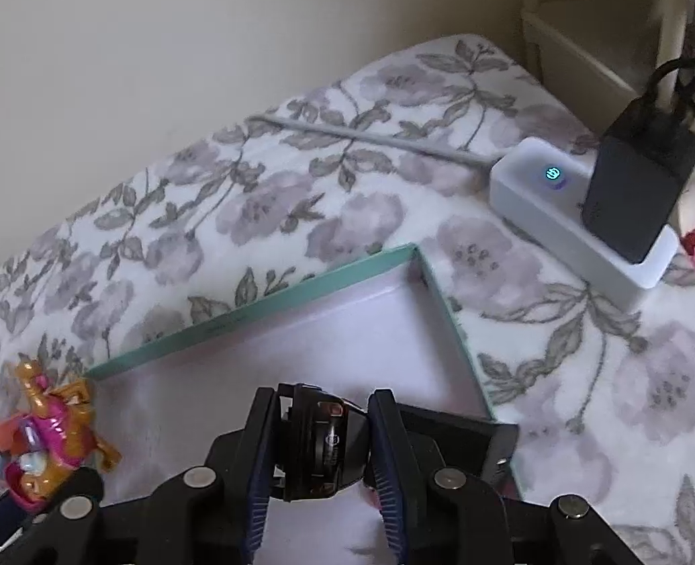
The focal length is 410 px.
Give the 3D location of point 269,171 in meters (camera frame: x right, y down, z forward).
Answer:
(-0.061, -0.088, 0.315)

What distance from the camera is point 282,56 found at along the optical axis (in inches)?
13.64

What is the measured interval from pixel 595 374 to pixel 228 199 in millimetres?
279

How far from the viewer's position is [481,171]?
0.854ft

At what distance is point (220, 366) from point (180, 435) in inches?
1.92

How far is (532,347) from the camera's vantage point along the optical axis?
19.6 cm

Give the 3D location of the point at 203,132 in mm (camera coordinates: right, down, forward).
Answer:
(-142, -151, 377)

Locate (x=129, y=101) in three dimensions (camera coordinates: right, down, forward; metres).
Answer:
(-0.208, -0.177, 0.332)

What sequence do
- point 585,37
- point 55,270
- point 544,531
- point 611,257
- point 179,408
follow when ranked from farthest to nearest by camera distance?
point 55,270 > point 585,37 > point 179,408 > point 611,257 > point 544,531

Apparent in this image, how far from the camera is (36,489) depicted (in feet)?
0.440

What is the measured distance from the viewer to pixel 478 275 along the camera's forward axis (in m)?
0.224

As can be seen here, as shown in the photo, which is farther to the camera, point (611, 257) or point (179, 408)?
point (179, 408)

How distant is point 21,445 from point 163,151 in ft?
1.025

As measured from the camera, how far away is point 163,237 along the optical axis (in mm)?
313

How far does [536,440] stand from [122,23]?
1.423ft

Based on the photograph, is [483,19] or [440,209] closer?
[440,209]

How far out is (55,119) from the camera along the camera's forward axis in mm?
315

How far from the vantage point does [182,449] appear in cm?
21.3

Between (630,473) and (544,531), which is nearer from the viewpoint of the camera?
(544,531)

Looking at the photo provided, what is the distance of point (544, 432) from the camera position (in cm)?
17.3

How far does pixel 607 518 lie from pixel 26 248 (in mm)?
589

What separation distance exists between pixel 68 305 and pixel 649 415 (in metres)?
0.432

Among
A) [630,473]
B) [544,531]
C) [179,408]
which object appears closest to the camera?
[544,531]
